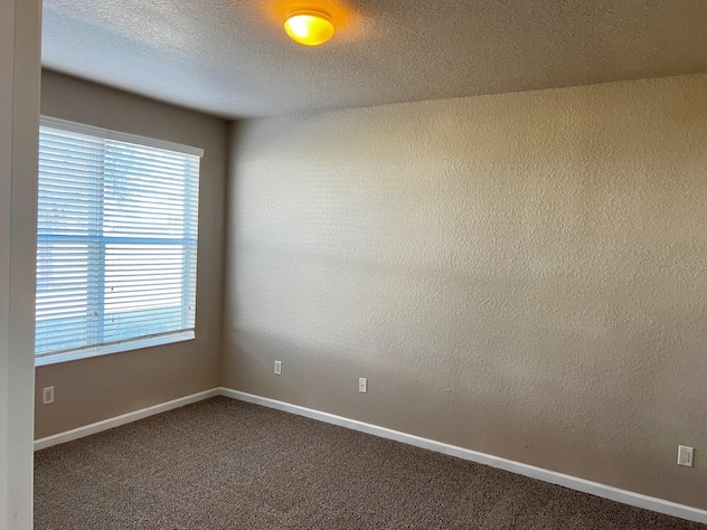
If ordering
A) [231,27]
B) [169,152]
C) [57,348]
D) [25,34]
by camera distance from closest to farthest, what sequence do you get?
[25,34] → [231,27] → [57,348] → [169,152]

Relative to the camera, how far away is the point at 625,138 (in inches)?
113

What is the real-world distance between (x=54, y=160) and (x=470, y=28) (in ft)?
8.55

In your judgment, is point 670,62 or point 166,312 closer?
point 670,62

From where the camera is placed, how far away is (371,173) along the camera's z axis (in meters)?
3.74

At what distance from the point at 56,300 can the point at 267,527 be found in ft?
6.54

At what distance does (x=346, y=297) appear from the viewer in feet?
12.8

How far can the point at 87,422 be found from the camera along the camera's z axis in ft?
11.7

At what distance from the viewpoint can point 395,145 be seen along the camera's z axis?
11.9 feet

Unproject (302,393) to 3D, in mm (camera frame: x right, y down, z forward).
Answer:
(-410, 1031, 4120)

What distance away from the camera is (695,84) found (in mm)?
2684

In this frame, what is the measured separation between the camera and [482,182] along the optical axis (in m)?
3.32

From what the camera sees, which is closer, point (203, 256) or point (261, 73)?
point (261, 73)

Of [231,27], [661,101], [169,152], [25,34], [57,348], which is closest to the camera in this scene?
[25,34]

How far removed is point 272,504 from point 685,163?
9.34 ft

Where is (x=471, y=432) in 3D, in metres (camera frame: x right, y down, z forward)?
(0.79, 1.11, 3.41)

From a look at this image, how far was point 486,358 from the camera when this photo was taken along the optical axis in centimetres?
334

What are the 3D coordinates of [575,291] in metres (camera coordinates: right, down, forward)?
(1.32, 0.16, 3.04)

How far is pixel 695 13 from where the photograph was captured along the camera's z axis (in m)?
2.03

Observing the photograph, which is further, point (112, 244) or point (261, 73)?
point (112, 244)

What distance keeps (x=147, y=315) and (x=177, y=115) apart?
1579mm

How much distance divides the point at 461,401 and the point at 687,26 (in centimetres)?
241

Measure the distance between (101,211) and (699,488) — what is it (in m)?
4.00
